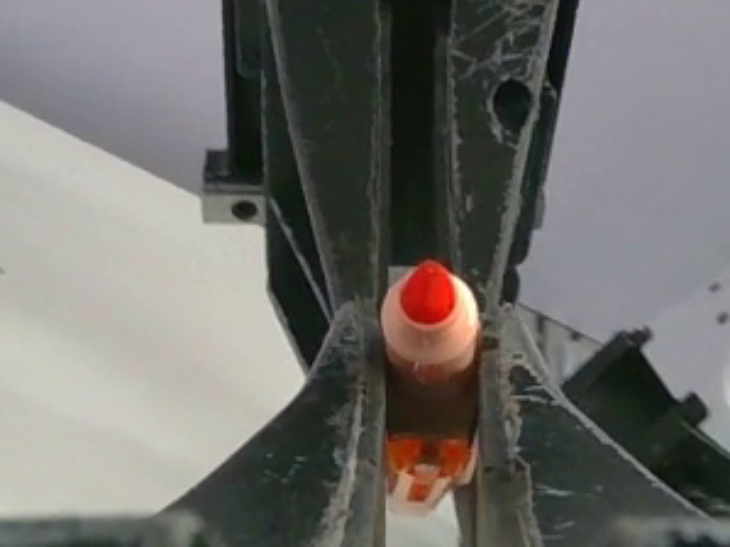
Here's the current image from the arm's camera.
Between the surface at (289, 282) and the surface at (636, 123), the one that lies farther from the camera is the surface at (636, 123).
Of the surface at (496, 352) and the surface at (523, 111), the more remote from the camera is the surface at (523, 111).
From the viewpoint of this photo, the surface at (179, 291) is 62.5 centimeters away.
As the crow flies, the surface at (179, 291) to the surface at (496, 352) is 51.6 centimeters.
The picture puts the surface at (365, 30) at a depth of 18.2 centimeters.
Looking through the camera, the surface at (10, 64) is about 76.3 centimeters away.
